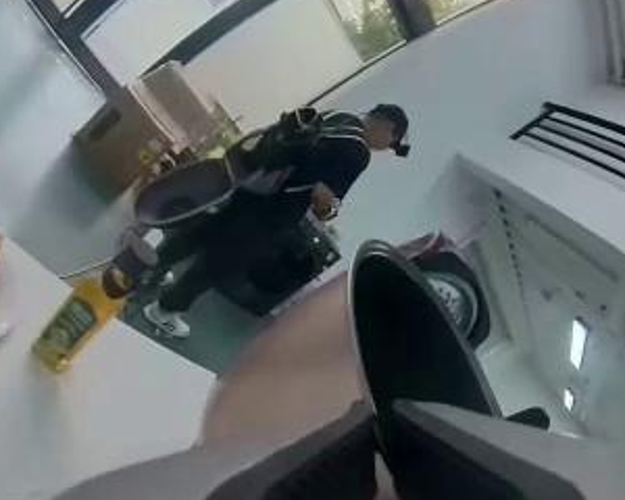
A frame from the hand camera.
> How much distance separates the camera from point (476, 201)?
325.0 centimeters
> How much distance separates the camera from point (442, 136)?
278.7 centimeters
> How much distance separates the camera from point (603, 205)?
157.5 centimeters
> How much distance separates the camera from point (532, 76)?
251.2 centimeters
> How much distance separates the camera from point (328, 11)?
228.4 centimeters
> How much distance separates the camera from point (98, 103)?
219.2 centimeters
